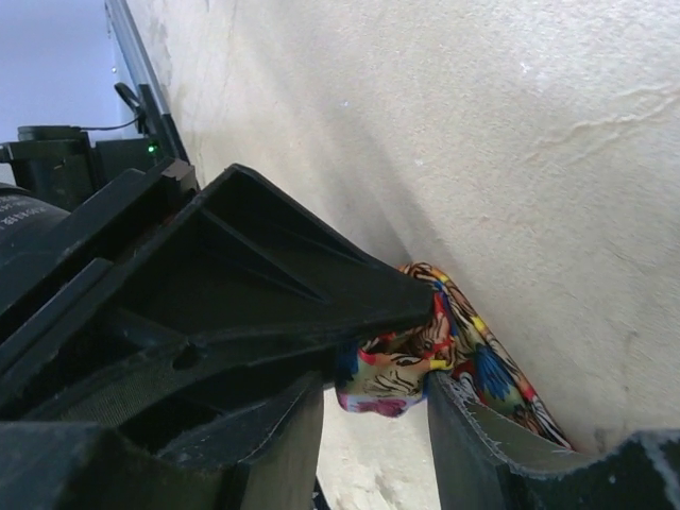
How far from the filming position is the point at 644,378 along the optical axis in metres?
0.103

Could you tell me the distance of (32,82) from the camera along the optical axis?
0.709 m

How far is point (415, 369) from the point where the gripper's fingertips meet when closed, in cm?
1.5

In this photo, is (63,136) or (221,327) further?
(63,136)

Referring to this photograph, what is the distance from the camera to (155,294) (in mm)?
129

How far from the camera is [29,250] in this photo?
120 millimetres

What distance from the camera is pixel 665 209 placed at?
0.091 metres

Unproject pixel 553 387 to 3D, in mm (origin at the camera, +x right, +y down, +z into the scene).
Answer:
(62, 38, 128)

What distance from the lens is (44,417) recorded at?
96mm

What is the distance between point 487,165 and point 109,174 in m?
0.458

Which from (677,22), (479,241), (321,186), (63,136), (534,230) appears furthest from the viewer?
(63,136)

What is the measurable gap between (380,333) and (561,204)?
0.213 ft

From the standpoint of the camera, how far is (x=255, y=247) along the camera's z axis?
138 mm

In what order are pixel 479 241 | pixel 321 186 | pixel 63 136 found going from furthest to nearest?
pixel 63 136
pixel 321 186
pixel 479 241

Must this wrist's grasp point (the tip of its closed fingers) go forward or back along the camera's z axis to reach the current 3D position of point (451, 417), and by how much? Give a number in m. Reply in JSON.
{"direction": "back", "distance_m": 0.049}

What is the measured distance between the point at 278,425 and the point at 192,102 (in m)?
0.382

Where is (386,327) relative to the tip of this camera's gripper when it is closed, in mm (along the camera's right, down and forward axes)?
(4, -15, -2)

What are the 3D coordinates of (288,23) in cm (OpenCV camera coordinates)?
(-2.4, -11.1, 22.5)

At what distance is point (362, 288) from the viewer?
0.147 metres

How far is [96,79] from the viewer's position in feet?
2.449

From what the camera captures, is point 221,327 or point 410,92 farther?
point 410,92

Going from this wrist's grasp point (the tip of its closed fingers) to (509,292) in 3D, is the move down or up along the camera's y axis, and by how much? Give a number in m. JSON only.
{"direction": "up", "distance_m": 0.026}

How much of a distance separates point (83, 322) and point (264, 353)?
0.144 feet

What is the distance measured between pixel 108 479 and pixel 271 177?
25.6 cm

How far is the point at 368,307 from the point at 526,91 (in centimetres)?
7.5

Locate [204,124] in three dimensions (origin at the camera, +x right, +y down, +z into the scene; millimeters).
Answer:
(-111, -108, 394)
